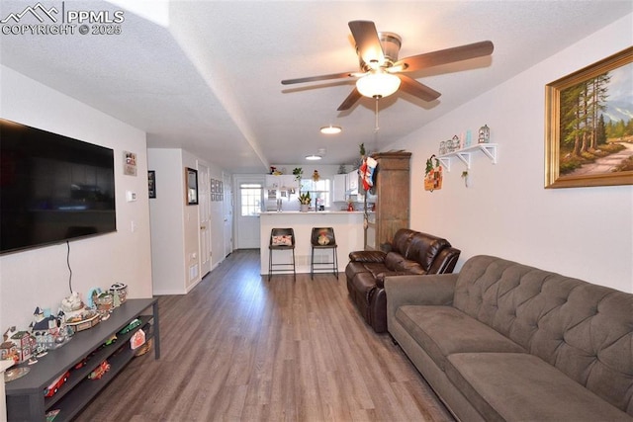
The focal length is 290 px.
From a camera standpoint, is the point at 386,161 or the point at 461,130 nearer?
the point at 461,130

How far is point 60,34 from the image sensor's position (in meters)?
1.38

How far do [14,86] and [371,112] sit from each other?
9.63 ft

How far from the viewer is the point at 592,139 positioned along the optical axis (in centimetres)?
173

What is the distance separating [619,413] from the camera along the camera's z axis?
118 cm

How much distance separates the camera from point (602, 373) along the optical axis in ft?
4.43

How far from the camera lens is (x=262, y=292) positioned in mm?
4285

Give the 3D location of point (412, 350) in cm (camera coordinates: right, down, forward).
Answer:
(73, 106, 217)

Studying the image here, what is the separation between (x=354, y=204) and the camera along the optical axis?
7320mm

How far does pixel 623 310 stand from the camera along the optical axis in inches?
54.5

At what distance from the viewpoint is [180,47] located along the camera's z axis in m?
1.47

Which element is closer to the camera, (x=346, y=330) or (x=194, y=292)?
(x=346, y=330)

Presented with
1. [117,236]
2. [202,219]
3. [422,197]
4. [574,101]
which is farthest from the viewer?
[202,219]

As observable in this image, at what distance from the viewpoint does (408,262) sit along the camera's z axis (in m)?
3.29

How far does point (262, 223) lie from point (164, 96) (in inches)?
128

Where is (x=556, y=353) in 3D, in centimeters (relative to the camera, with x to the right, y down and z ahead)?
(133, 79, 158)

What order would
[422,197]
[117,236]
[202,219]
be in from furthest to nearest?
[202,219], [422,197], [117,236]

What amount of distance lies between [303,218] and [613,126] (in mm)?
4201

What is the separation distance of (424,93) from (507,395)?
180 cm

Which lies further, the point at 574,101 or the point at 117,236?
the point at 117,236

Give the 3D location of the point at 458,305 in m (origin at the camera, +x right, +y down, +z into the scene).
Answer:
(1.21, 0.81, 2.43)

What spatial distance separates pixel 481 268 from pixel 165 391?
2613 mm

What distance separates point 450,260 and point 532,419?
176cm
